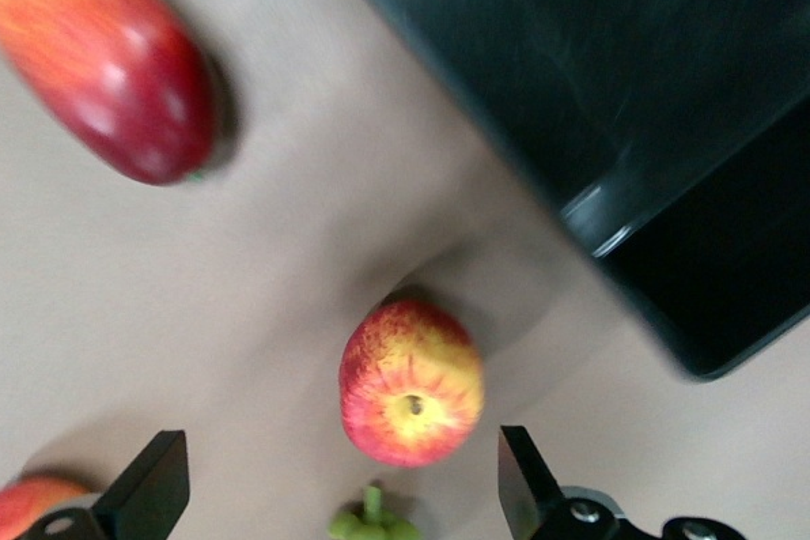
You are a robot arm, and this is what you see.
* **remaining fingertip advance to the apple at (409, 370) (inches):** 2.6
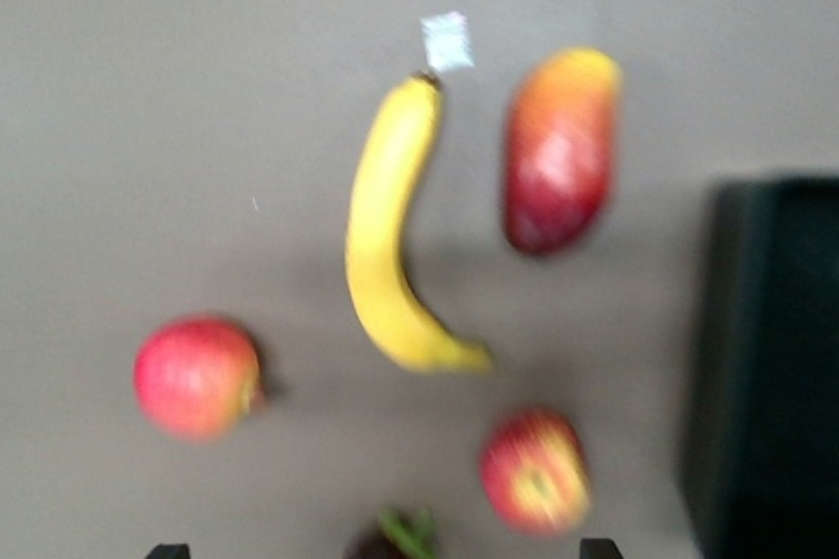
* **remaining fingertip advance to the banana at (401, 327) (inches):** 10.2
